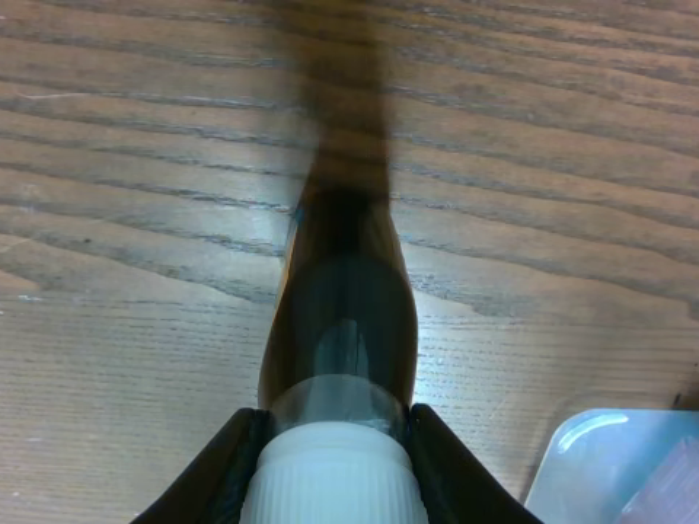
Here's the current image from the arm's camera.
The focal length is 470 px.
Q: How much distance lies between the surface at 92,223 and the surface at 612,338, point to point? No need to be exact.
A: 197 millimeters.
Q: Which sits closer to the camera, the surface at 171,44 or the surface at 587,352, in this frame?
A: The surface at 171,44.
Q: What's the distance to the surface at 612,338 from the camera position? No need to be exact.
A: 188 millimeters.
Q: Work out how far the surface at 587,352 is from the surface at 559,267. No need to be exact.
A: 43 millimeters.
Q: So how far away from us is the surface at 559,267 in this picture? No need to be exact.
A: 172 millimeters.
